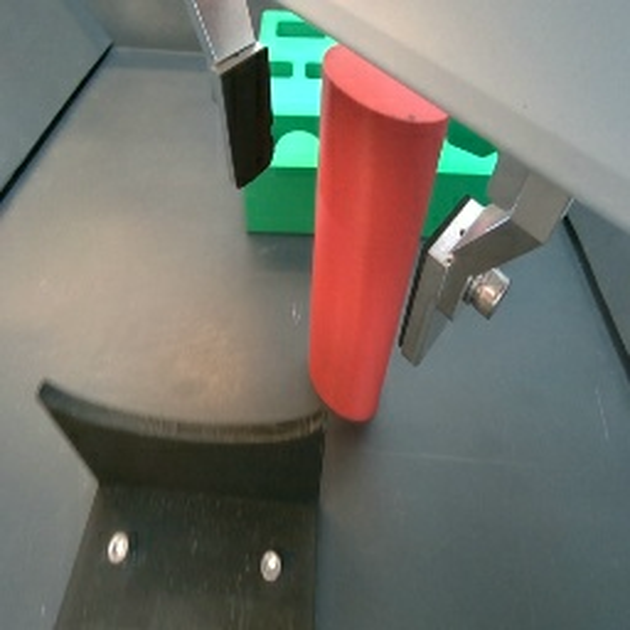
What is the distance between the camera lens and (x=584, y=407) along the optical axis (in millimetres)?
249

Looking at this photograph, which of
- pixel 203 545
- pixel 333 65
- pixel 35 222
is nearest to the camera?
pixel 333 65

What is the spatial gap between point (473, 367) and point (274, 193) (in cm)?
17.4

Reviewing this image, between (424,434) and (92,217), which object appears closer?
(424,434)

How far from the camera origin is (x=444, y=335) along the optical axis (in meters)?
0.27

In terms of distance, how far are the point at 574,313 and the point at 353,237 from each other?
0.743ft

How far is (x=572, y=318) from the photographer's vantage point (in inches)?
11.26

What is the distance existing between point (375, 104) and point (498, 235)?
5.5 centimetres

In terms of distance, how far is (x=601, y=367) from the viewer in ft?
0.87

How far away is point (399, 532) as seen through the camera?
0.21m

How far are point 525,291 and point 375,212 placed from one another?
0.21 meters

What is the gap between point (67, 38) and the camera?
430 millimetres

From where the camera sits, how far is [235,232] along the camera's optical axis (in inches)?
12.59

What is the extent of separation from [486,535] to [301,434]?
123 mm

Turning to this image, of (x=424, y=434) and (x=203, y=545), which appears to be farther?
(x=424, y=434)

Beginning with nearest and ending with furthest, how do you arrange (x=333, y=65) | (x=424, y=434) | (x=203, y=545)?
(x=333, y=65)
(x=203, y=545)
(x=424, y=434)

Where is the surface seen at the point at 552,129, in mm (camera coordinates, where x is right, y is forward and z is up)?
(40, 61, 23)

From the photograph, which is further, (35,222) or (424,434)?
(35,222)

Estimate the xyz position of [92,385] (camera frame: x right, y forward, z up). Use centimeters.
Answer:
(-13.8, 24.5, -3.4)

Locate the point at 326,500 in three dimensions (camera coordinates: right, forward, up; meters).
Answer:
(0.010, 0.214, -0.078)

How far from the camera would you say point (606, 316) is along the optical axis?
285 mm

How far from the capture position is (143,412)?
23.6cm

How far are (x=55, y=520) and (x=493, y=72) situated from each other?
245 mm
